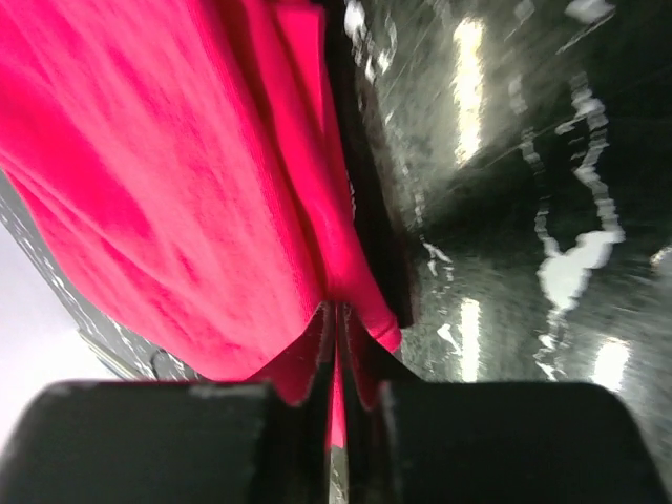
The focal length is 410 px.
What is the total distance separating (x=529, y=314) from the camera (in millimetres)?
122

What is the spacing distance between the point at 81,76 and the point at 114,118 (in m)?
0.019

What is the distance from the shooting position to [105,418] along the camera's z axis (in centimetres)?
3.3

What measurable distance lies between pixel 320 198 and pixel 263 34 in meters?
0.046

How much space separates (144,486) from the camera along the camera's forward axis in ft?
0.097

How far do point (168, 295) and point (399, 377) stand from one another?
0.554 feet

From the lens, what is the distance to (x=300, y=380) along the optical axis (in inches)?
3.10

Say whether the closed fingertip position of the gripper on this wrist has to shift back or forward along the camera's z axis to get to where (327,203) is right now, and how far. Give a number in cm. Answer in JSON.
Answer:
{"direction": "back", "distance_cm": 2.6}

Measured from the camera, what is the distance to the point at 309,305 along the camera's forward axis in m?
0.143

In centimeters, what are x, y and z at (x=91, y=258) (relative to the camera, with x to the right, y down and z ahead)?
(-14.2, 0.1, 23.3)

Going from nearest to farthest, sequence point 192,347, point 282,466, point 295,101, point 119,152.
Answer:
1. point 282,466
2. point 295,101
3. point 119,152
4. point 192,347

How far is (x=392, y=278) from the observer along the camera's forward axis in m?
0.150

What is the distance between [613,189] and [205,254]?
0.463 feet

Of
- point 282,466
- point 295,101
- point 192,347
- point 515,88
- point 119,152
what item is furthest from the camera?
point 192,347

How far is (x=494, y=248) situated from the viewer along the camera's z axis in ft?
0.383

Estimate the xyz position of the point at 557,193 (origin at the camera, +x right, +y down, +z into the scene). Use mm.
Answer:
(52, -15, 98)

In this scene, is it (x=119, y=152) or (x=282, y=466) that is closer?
(x=282, y=466)

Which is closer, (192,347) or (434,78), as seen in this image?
(434,78)

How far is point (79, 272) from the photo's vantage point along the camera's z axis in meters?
0.254

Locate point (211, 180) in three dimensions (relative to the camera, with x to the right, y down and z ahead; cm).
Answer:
(-4.4, -2.6, 13.9)

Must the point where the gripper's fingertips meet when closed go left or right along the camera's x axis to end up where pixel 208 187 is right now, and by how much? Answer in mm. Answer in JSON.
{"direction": "left", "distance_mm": 44}

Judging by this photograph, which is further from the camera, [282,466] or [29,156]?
[29,156]

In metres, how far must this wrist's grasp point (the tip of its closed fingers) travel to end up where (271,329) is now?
0.041

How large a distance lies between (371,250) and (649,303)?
0.269 ft

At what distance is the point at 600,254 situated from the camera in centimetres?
9.9

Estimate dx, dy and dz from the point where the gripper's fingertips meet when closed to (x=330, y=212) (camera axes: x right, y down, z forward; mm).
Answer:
(-1, -33, -25)

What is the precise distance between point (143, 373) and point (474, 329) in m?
0.566
